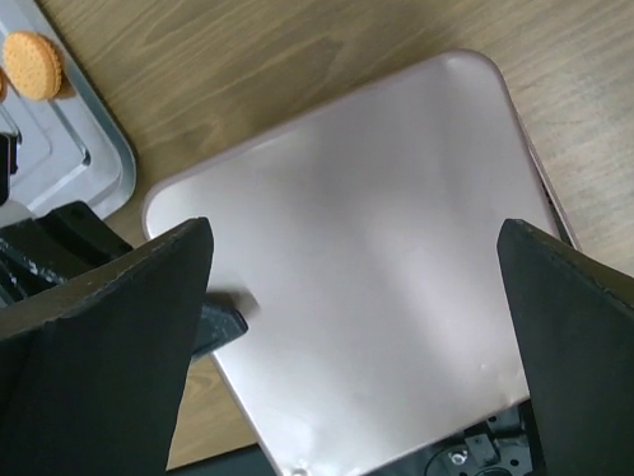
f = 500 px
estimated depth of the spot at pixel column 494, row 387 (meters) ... 0.252
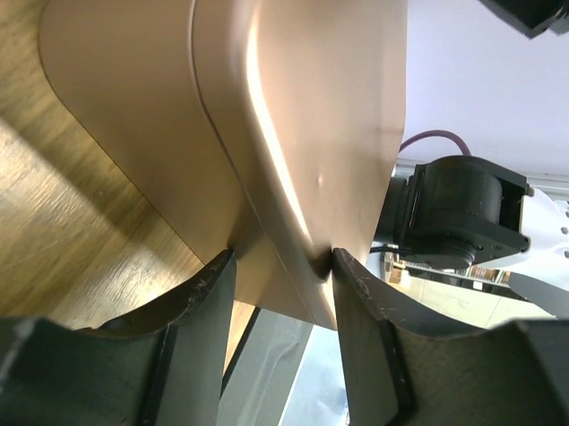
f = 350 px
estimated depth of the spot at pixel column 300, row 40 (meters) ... 0.099
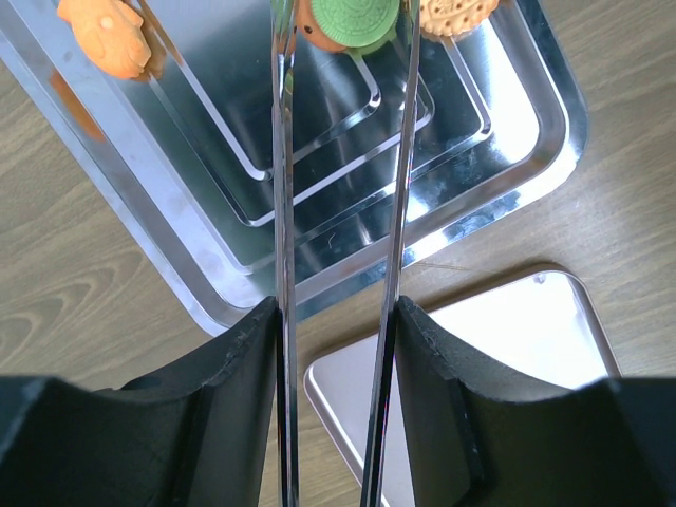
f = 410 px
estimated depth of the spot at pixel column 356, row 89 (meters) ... 0.229
